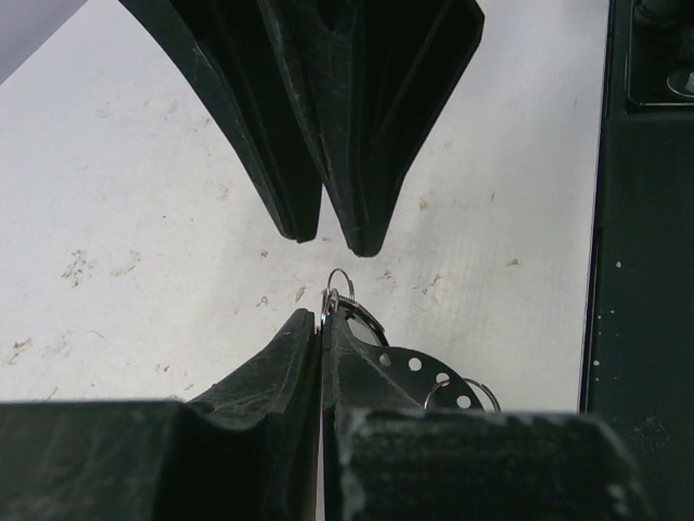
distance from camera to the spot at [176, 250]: 13.3 in
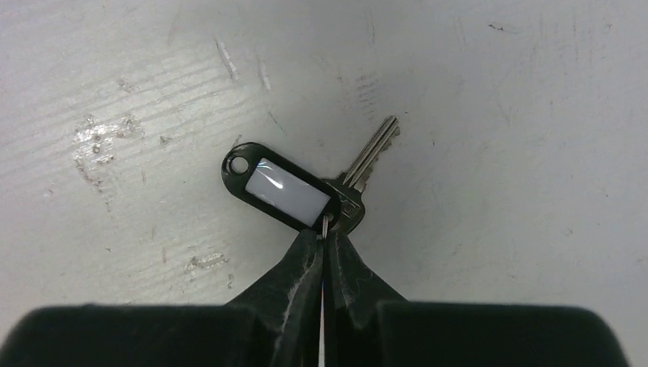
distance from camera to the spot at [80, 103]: 5.1 in
